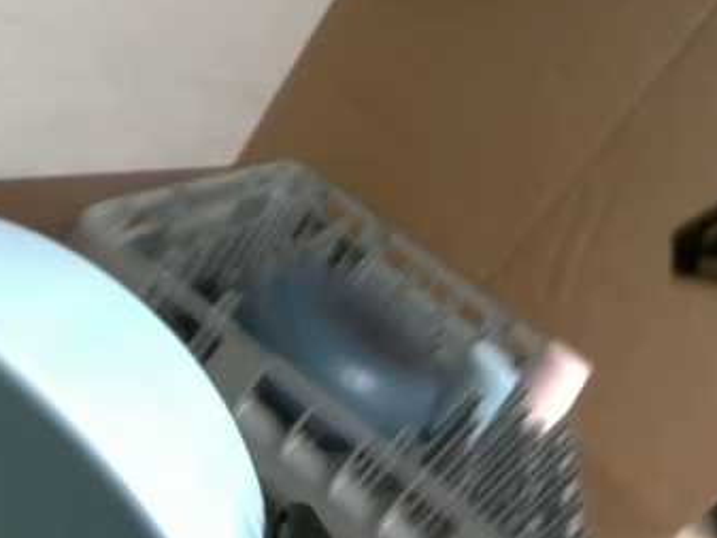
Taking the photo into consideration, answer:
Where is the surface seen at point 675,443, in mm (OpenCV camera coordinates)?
(413, 231, 963)

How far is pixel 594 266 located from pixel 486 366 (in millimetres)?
351

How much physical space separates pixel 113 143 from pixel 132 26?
0.470 ft

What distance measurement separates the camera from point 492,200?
3.207ft

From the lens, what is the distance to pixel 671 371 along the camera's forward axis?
37.39 inches

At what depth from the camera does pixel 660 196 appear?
920mm

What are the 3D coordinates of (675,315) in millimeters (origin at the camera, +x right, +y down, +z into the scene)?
(399, 61, 938)

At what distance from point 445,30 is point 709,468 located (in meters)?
0.673

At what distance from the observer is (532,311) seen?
985mm

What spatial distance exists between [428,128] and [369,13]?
18.0 centimetres

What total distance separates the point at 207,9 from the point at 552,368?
0.534 metres

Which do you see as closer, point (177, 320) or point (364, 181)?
point (177, 320)

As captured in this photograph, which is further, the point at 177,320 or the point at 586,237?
the point at 586,237

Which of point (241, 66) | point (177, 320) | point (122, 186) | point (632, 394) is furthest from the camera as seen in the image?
point (632, 394)

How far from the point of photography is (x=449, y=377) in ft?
2.250

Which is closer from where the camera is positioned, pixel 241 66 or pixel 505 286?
pixel 241 66

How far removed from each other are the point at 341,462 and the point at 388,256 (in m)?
0.473

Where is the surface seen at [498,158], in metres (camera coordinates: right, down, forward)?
(0.183, -0.147, 0.966)

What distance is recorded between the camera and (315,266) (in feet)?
1.961

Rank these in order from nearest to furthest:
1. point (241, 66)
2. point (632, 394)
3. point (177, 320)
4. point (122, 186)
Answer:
point (177, 320)
point (122, 186)
point (241, 66)
point (632, 394)

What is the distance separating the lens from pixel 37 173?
654 millimetres

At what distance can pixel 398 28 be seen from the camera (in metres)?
0.975

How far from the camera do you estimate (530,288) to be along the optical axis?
0.982 m
